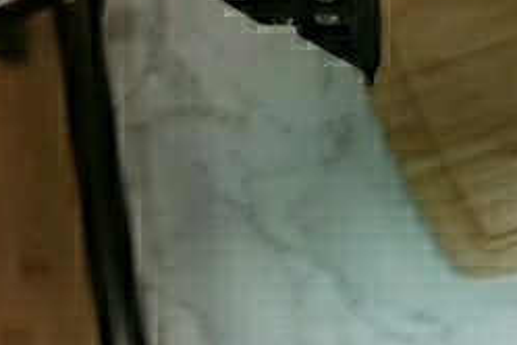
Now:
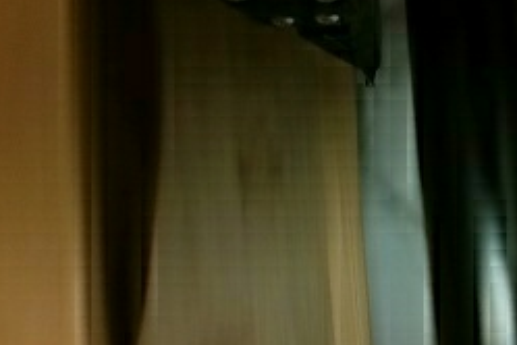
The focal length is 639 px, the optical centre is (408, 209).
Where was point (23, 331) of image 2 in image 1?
out of view
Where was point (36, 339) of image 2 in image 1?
out of view
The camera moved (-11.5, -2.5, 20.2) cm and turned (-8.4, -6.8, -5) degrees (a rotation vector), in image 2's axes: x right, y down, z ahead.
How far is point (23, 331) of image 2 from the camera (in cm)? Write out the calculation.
In image 1: out of view, so can't triangulate
Estimated depth: about 7.5 cm
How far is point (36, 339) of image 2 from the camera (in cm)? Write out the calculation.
In image 1: out of view, so can't triangulate
Estimated depth: about 7.5 cm
